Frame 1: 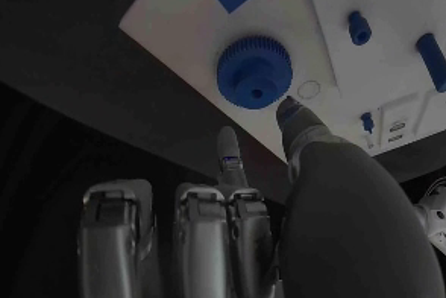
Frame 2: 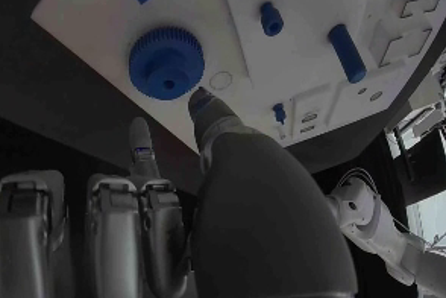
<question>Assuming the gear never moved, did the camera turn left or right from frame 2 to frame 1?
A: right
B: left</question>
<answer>B</answer>
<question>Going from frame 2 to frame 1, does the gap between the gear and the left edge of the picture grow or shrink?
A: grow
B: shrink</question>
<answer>A</answer>
